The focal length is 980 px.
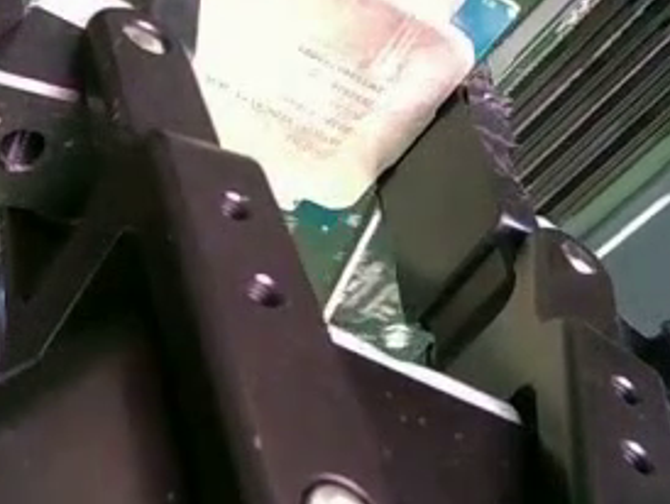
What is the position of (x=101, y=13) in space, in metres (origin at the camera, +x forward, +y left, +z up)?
(0.107, 0.027, 0.027)

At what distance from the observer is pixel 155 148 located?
0.286 ft

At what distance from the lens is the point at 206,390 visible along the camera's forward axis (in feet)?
0.228

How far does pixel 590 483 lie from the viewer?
3.29 inches

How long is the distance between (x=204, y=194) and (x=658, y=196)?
0.630 ft

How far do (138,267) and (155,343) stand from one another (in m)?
0.011

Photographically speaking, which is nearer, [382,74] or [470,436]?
[470,436]

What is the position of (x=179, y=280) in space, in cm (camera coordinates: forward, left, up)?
(7.6, 1.2, -0.2)

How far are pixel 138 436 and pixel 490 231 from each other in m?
0.071

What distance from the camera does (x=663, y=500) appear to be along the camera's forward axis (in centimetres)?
8.8

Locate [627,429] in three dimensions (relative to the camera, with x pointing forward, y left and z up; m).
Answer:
(0.093, -0.026, -0.016)

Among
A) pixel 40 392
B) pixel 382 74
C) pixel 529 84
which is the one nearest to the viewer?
pixel 40 392

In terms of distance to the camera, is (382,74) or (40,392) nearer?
(40,392)

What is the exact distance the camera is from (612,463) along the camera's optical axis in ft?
0.286

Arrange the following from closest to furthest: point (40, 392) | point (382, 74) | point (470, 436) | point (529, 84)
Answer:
point (40, 392) < point (470, 436) < point (382, 74) < point (529, 84)

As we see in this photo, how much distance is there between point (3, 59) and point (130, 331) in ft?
0.126

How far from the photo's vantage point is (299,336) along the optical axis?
0.077 meters

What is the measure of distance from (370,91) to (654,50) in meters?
0.110

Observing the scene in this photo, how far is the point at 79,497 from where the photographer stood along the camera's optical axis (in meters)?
0.063

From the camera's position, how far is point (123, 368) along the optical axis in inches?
2.90

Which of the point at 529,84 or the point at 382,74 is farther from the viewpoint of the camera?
the point at 529,84

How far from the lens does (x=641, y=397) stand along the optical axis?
10.0cm
